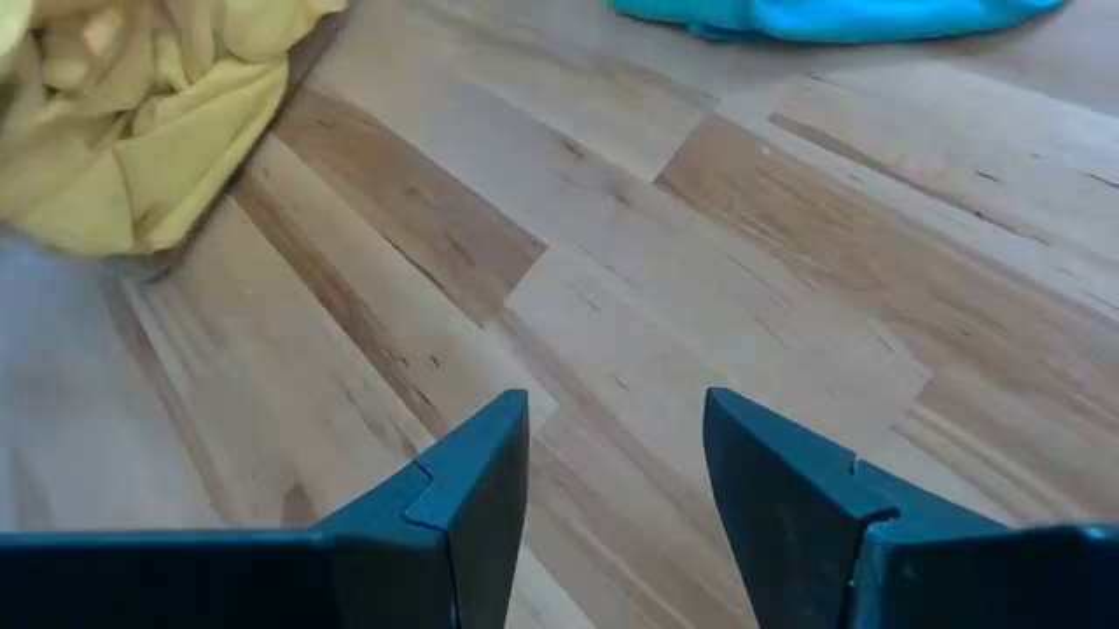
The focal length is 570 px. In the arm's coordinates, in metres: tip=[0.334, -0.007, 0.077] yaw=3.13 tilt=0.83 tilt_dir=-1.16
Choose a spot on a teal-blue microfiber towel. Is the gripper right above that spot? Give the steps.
Teal-blue microfiber towel: pixel (899, 27)
Spot straight below the gripper: (712, 463)
Gap right in the picture ≈ 0.080 m
Gap up in the picture ≈ 0.147 m
Picture right, in the arm's axes = (cos(yaw), sin(yaw)) = (cos(3.13), sin(3.13)) = (-1.000, 0.012)
Picture up, in the arm's axes = (-sin(yaw), cos(yaw)) = (-0.012, -1.000)
Move = gap right × picture right + gap up × picture up = 0.080 × (-1.000, 0.012) + 0.147 × (-0.012, -1.000) = (-0.082, -0.146) m
Target = tip + move = (0.334, -0.007) + (-0.082, -0.146) = (0.252, -0.153) m
Length of the move = √((-0.082)² + (-0.146)²) = 0.167 m
Lined up (within 0.02 m)? 0.167 ≥ 0.02, so no
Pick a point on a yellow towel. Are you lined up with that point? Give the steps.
Yellow towel: pixel (145, 79)
Spot straight below the gripper: (712, 463)
Gap right in the picture ≈ -0.234 m
Gap up in the picture ≈ 0.177 m
Picture right, in the arm's axes = (cos(yaw), sin(yaw)) = (cos(3.13), sin(3.13)) = (-1.000, 0.012)
Picture up, in the arm's axes = (-sin(yaw), cos(yaw)) = (-0.012, -1.000)
Move = gap right × picture right + gap up × picture up = -0.234 × (-1.000, 0.012) + 0.177 × (-0.012, -1.000) = (0.232, -0.180) m
Target = tip + move = (0.334, -0.007) + (0.232, -0.180) = (0.566, -0.187) m
Length of the move = √(0.232² + (-0.180)²) = 0.294 m
Lined up (within 0.02 m)? 0.294 ≥ 0.02, so no
